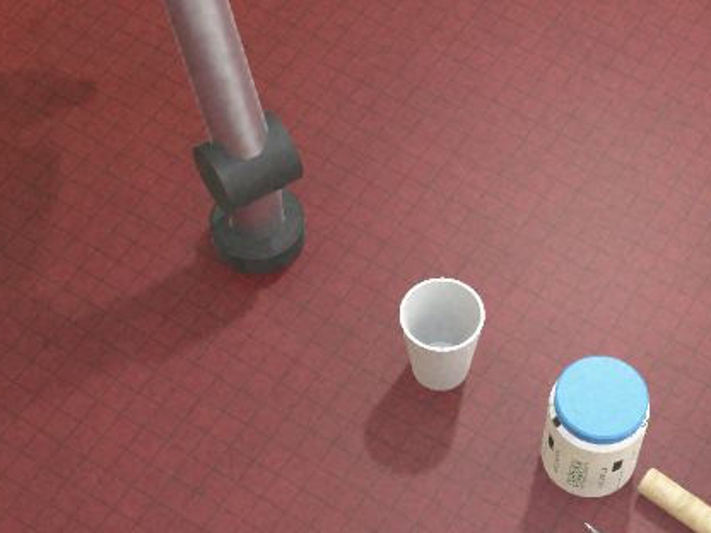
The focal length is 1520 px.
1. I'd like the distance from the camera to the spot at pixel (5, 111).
1.6 m
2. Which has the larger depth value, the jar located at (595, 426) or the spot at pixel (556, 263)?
the spot at pixel (556, 263)
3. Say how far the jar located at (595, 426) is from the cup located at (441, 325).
0.2 m
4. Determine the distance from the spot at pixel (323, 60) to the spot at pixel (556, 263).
0.3 m
